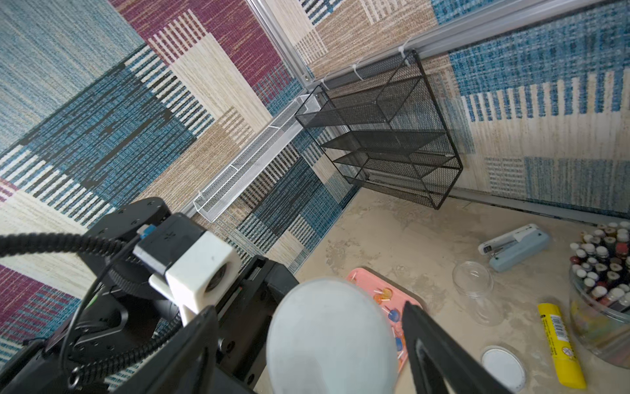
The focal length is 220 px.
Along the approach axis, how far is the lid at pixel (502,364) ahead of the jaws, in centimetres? Approx. 14.2cm.
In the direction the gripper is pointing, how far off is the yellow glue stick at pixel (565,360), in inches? Approx. 4.7in.
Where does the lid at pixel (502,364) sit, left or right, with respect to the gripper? Right.
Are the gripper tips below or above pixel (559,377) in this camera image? Above.
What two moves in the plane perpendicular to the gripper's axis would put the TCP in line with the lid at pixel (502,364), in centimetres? Right by 30.2cm / down by 29.4cm.
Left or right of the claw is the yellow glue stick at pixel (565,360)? Right.
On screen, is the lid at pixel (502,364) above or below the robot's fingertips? Below.
